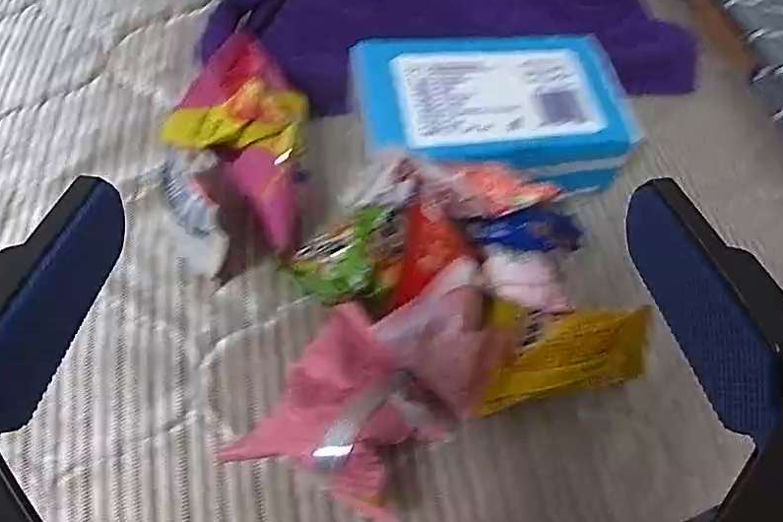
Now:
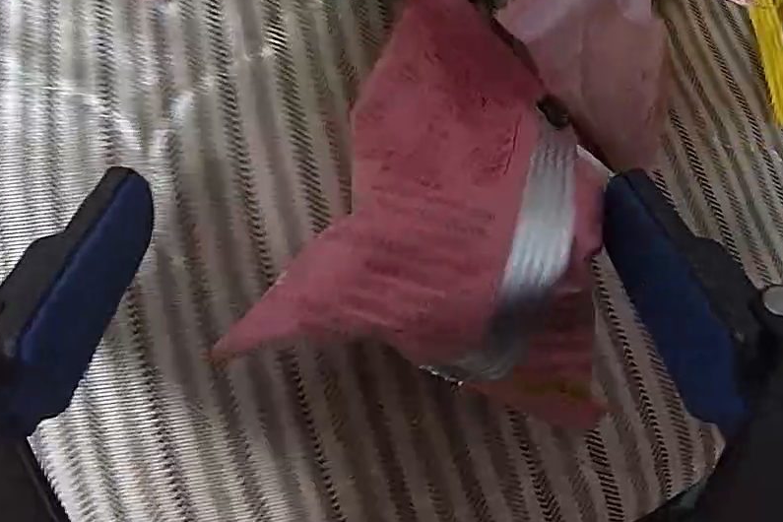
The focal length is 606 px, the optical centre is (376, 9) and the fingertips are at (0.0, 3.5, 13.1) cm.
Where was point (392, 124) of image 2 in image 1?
[309, 373]
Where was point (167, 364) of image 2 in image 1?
[195, 463]
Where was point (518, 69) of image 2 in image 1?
[381, 354]
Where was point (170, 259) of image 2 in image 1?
[205, 416]
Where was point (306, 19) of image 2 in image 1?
[293, 307]
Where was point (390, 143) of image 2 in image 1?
[306, 381]
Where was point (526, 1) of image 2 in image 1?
[385, 324]
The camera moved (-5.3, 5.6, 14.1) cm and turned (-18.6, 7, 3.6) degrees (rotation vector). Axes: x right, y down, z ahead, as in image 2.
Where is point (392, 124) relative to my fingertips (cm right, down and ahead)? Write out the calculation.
Match in image 1: (309, 373)
Lens distortion: noticeable, but triangulation still works here
Corrected for the turn = (309, 373) rotated by (18.6, -7, -3.6) degrees = (260, 151)
Shift in x = 260 - 392 = -132 px
Pixels from centre = 260 - 376 = -116 px
Depth = (focal length * move right - pixels from centre * move ahead) / shift = (606 * (-5.3) - (-116) * 14.1) / (-132) = (-3211.8 - (-1635.6)) / (-132) = -1576.2 / (-132) = 11.9 cm
Right of the camera = (x - centre x) * depth / focal length = (392 - 376) * 11.9 / 606 = 0.3 cm
Down from the camera = (y - centre y) * depth / focal length = (124 - 9) * 11.9 / 606 = 2.3 cm
From the fingertips = (right, down, depth) - fingertips = (0.3, 2.3, 11.9) - (0.0, 3.5, 13.1) = (0.3, -1.2, -1.2) cm
Between the fingers? maybe
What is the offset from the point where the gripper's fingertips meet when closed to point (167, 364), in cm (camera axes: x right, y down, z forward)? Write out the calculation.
Match in image 1: (195, 463)
Lens distortion: too large to triangulate
Depth by eye: about 11.3 cm
Right of the camera: about -4.7 cm
Down from the camera: about 7.9 cm
From the fingertips = (right, down, depth) - fingertips = (-4.7, 7.9, 11.3) - (0.0, 3.5, 13.1) = (-4.7, 4.4, -1.8) cm
Between the fingers? no
